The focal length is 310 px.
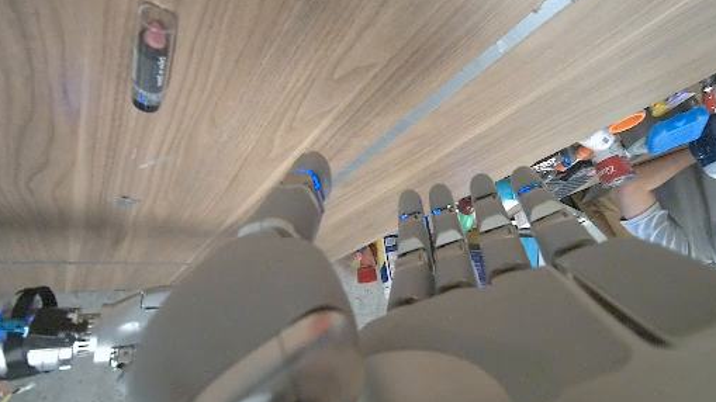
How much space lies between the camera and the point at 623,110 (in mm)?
376

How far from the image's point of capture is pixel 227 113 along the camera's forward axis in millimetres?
283

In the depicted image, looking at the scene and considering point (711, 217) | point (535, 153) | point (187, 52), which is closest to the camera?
point (187, 52)

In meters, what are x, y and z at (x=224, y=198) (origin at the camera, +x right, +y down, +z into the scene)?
(-0.176, -0.002, 0.423)

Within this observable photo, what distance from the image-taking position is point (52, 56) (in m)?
0.216

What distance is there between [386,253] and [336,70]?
0.852 m

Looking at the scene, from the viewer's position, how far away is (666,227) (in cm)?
89.9

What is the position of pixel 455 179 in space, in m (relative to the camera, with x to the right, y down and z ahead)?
(0.153, -0.031, 0.483)

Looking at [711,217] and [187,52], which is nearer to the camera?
[187,52]

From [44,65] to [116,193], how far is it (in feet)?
0.595

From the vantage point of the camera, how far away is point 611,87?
1.081 ft

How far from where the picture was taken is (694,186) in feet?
3.001

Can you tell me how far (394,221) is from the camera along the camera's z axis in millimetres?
619

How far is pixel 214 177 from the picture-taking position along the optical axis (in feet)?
1.230

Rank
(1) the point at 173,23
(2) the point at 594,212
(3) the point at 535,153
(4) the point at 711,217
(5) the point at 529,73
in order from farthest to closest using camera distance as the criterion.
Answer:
(2) the point at 594,212, (4) the point at 711,217, (3) the point at 535,153, (5) the point at 529,73, (1) the point at 173,23

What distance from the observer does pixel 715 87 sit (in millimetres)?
576

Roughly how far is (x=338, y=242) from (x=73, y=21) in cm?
53.1

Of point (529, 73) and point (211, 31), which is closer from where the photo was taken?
point (211, 31)

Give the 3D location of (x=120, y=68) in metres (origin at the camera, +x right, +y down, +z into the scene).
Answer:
(-0.165, -0.085, 0.230)

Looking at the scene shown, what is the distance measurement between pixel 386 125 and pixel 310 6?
146mm

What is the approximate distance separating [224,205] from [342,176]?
17.0cm

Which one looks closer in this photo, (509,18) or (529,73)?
(509,18)

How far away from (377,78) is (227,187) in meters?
0.234
